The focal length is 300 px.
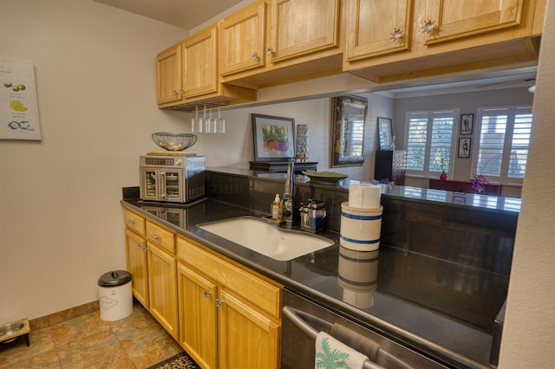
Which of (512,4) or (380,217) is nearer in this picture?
(512,4)

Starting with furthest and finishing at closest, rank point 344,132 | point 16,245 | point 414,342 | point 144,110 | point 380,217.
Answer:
point 344,132 → point 144,110 → point 16,245 → point 380,217 → point 414,342

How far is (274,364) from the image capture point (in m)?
1.14

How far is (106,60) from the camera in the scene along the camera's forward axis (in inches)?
92.7

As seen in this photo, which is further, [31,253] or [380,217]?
[31,253]

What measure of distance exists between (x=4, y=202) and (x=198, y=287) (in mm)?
1596

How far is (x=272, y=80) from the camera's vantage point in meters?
1.90

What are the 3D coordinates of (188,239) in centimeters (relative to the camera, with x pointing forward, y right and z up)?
(160, -48, -30)

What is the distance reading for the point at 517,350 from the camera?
0.47 meters

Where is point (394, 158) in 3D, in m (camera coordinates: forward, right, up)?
(5.77, 2.27, 0.52)

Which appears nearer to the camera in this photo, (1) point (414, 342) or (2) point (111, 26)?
(1) point (414, 342)

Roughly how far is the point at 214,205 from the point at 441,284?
1.71 meters

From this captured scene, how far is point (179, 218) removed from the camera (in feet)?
6.17

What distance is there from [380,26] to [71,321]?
9.47ft

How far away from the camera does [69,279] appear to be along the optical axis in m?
2.36

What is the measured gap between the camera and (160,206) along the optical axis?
225cm

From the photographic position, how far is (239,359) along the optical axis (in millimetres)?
1329

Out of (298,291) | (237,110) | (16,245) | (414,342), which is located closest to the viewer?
(414,342)

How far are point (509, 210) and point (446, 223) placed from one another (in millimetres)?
222

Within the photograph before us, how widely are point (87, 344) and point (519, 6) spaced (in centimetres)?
284

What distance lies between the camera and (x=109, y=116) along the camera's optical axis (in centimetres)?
240

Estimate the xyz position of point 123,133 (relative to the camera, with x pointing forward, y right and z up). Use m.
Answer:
(2.49, -1.29, 0.43)

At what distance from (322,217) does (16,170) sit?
213 cm
